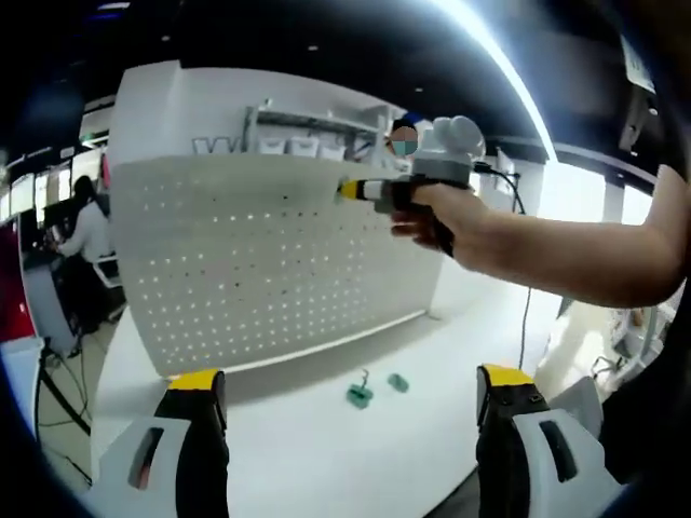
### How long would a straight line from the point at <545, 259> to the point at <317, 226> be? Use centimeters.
31.8 centimetres.

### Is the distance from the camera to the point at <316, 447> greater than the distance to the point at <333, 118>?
No.

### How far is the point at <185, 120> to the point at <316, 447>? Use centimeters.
298.8 centimetres.

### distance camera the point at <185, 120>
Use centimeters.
171.0 centimetres.

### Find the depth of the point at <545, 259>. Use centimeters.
13.4 centimetres.

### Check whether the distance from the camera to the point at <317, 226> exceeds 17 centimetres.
Yes.

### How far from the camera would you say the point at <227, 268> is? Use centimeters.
30.5 centimetres.

